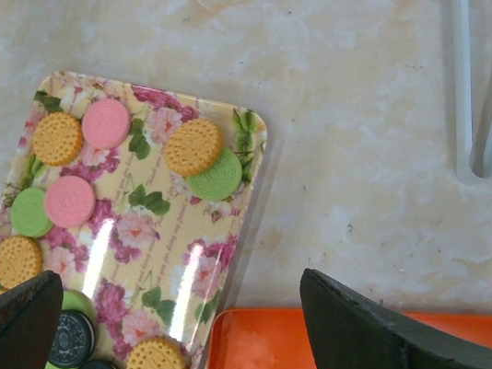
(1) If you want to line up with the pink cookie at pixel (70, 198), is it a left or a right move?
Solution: Left.
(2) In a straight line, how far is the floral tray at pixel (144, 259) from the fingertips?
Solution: About 7 in.
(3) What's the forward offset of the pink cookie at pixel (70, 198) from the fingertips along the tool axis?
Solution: About 6 in.
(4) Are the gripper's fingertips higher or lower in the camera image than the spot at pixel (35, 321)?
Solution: Higher.
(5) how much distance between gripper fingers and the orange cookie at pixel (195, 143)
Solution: About 7 in.
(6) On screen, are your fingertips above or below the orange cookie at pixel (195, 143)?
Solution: Below.
